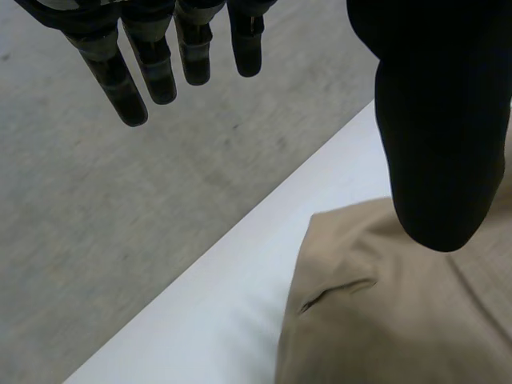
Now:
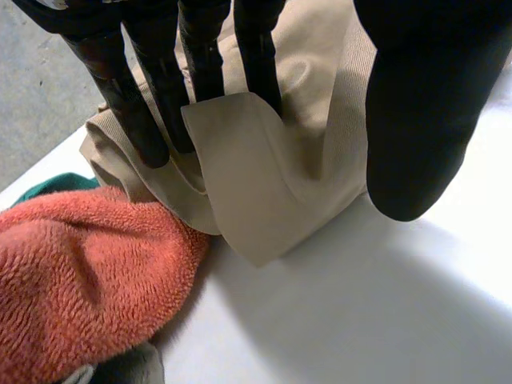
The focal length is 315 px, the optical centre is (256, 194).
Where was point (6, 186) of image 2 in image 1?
[74, 370]
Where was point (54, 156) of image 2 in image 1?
[129, 334]
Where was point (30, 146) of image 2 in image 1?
[105, 322]
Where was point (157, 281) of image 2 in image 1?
out of view
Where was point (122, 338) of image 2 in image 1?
out of view
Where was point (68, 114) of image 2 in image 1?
[145, 285]
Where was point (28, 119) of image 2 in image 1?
[108, 294]
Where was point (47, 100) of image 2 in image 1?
[128, 273]
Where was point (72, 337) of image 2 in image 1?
out of view
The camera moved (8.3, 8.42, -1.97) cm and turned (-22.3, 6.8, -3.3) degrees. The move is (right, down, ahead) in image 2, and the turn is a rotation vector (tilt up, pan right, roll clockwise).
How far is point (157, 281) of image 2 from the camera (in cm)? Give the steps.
Match in image 1: out of view, so can't triangulate
Depth ≈ 14.0 cm
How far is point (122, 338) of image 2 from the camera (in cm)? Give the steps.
Match in image 1: out of view, so can't triangulate
Depth ≈ 12.3 cm
